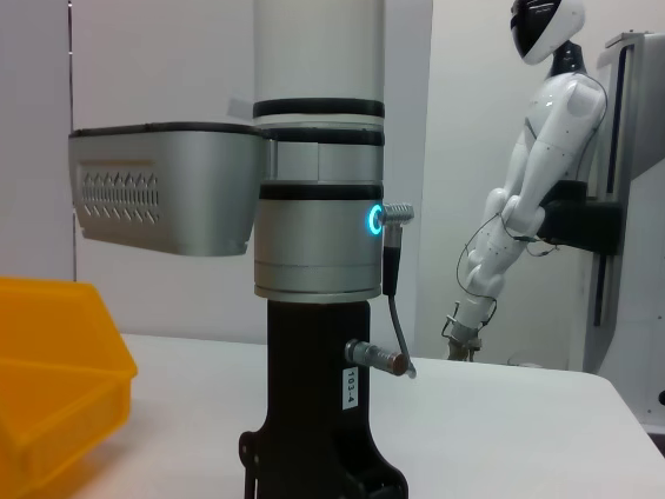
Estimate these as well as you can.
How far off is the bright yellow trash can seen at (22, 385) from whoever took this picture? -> Close to 52 centimeters.
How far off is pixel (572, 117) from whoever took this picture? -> Close to 179 centimeters.
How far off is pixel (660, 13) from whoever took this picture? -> Close to 239 centimeters.
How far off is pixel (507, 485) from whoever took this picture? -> Close to 50 centimeters.
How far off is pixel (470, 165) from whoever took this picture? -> Close to 250 centimeters.
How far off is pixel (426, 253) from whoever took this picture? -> Close to 257 centimeters.
